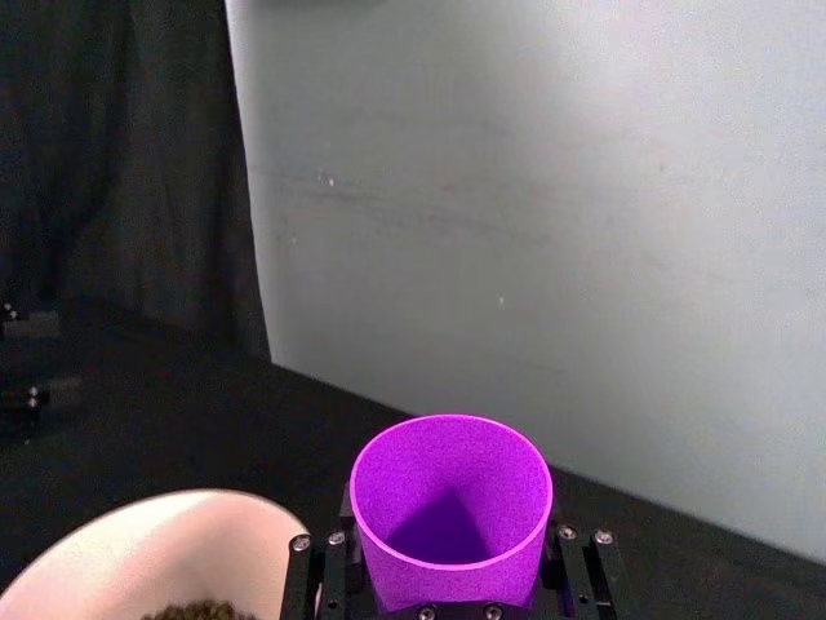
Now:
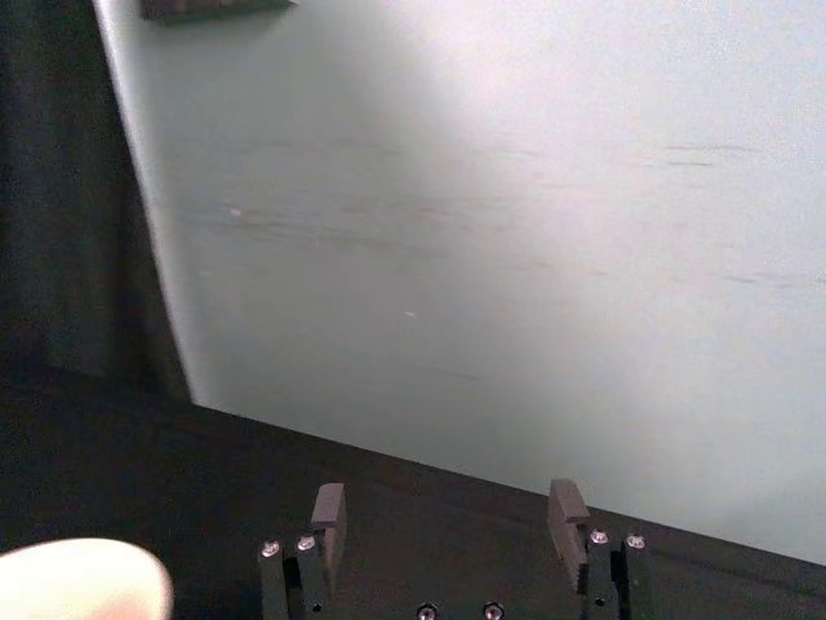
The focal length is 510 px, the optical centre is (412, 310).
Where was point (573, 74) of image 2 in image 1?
[718, 59]
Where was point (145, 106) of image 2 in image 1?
[252, 70]
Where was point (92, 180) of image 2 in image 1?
[198, 140]
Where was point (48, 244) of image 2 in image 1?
[152, 200]
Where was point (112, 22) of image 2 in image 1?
out of view
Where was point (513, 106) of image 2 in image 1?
[643, 91]
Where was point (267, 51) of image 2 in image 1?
[383, 19]
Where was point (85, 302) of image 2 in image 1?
[180, 259]
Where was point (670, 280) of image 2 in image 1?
[799, 292]
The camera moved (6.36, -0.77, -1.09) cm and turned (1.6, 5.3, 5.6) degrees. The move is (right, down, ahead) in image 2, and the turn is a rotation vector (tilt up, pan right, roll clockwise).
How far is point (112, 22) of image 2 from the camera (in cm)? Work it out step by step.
Same point in image 1: out of view, so can't triangulate
Estimated depth ≈ 83.1 cm
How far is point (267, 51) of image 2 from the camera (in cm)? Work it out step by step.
Same point in image 1: (383, 19)
Lens distortion: small
Without the rotation = (383, 19) rotated by (-1.6, -5.3, -5.6) degrees = (309, 41)
Shift in x = 309 - 267 = 42 px
Pixels from centre = 309 - 412 = -103 px
Depth = (focal length * move right - pixels from centre * move ahead) / shift = (510 * 6.36 - (-103) * (-1.09)) / 42 = (3243.6 - 112.27) / 42 = 3131.33 / 42 = 74.6 cm
